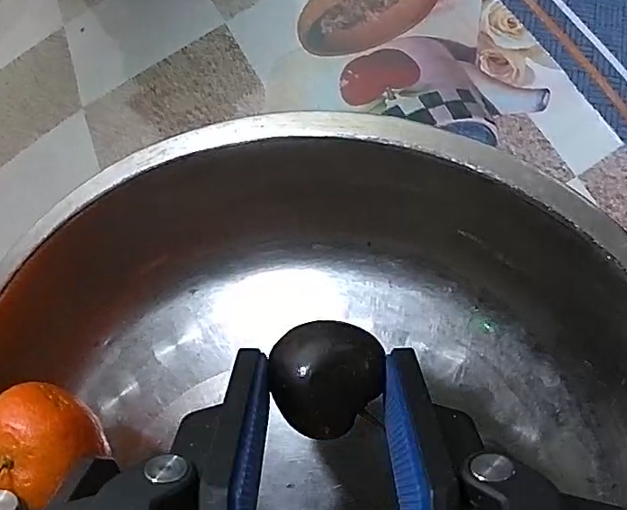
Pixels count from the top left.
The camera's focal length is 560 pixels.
Camera-to-surface at (596, 190) range? Answer in a sentence. -> It's roughly 5.8 in from the lens.
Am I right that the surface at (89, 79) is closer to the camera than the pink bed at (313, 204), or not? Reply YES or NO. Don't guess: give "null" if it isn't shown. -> null
Which is further into the scene, the surface at (192, 495) or the wide steel basin at (502, 181)? Tell me briefly. Don't guess: give "null" if it isn't shown. -> Farther: the wide steel basin at (502, 181)
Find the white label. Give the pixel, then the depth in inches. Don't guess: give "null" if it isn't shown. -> null
